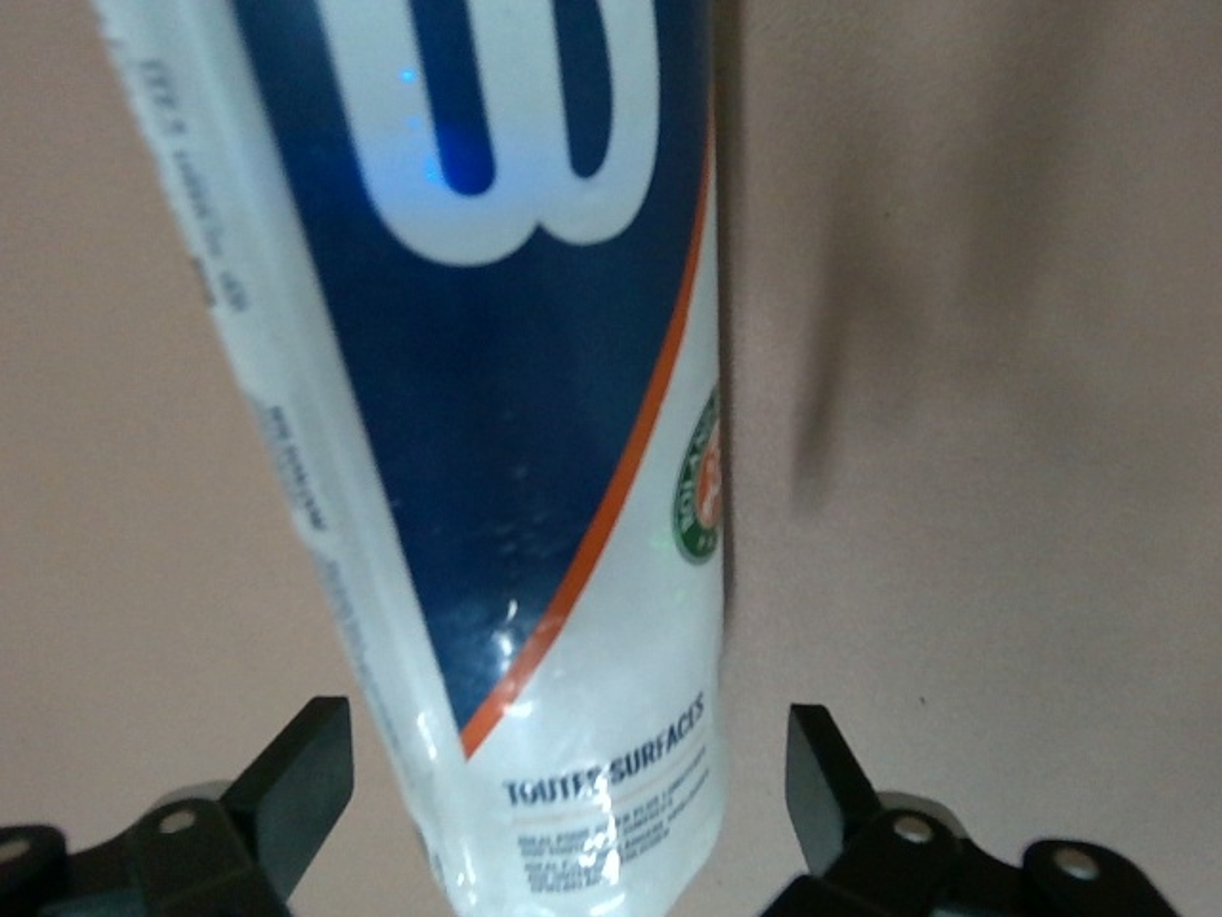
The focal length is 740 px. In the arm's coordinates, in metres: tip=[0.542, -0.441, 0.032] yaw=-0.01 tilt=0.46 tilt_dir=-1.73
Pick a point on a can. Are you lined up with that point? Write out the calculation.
Can: pixel (443, 205)
Where the gripper would land: (570, 746)
Offset right in the picture: about -0.002 m
Offset up in the picture: about 0.122 m
Picture right, in the arm's axes = (cos(yaw), sin(yaw)) = (cos(-0.01), sin(-0.01)) = (1.000, -0.010)
Picture up, in the arm's axes = (-sin(yaw), cos(yaw)) = (0.010, 1.000)
Move = offset right * picture right + offset up * picture up = -0.002 * (1.000, -0.010) + 0.122 * (0.010, 1.000) = (-0.001, 0.122) m
Goal = tip + move = (0.542, -0.441) + (-0.001, 0.122) = (0.541, -0.319) m
Distance to move = sqrt((-0.001)^2 + 0.122^2) = 0.122 m
Lined up (within 0.02 m)? 0.122 >= 0.02, so no
